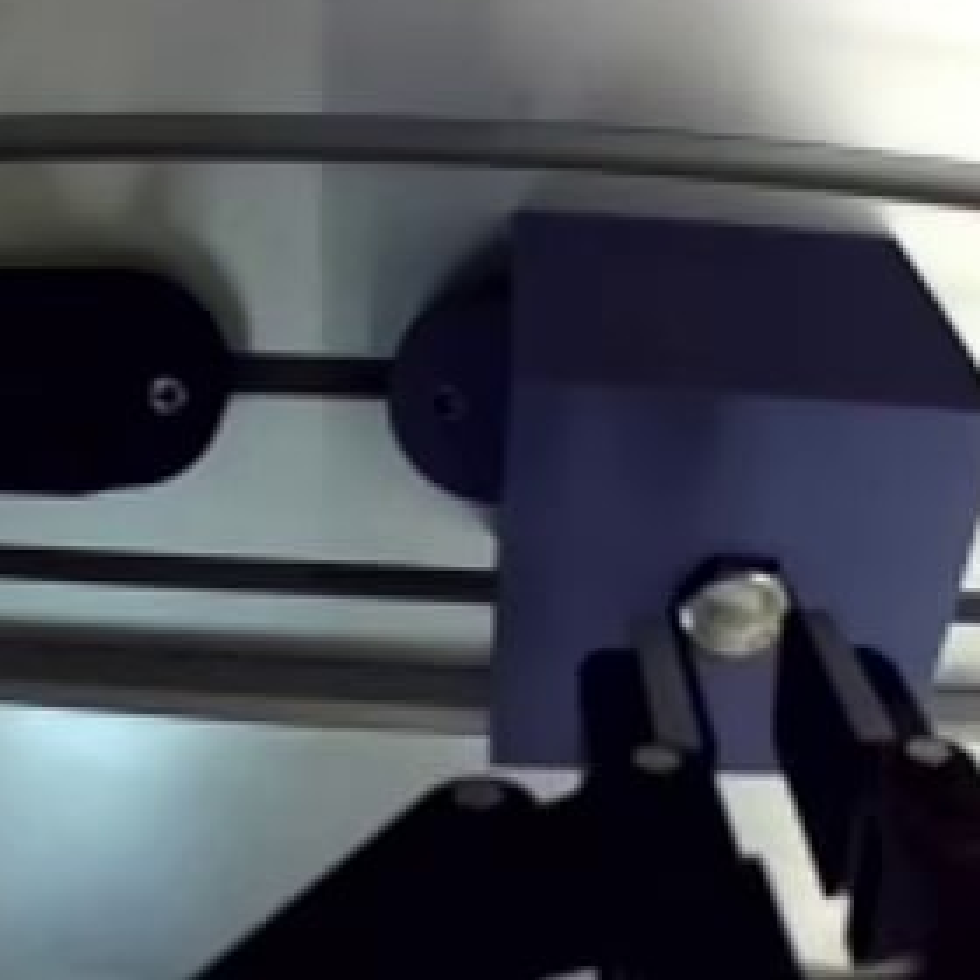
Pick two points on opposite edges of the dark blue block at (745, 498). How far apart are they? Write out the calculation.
Actual size ≈ 7.3 cm
Edge pixels: (506, 486), (978, 510)
Size in pixels = √((978 − 506)² + (510 − 486)²) = 473 px
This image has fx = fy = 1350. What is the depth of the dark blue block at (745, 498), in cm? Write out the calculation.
Distance from the camera = focal length × actual size / size in pixels = 1350 × 7.3 / 473 = 20.8 cm
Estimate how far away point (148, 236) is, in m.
0.25
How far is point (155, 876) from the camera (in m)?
0.34
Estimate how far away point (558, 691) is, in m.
0.22
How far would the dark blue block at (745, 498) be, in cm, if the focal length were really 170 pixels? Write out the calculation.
Distance from the camera = focal length × actual size / size in pixels = 170 × 7.3 / 473 = 2.6 cm
